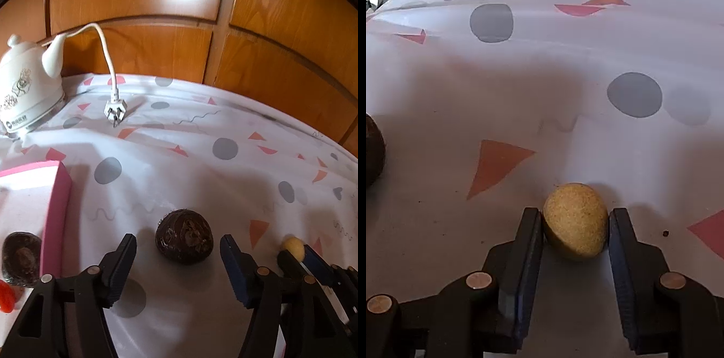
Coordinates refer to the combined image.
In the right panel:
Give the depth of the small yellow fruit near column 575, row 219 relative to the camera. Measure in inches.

approximately 4.3 in

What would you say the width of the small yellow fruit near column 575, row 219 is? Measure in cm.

approximately 2.3 cm

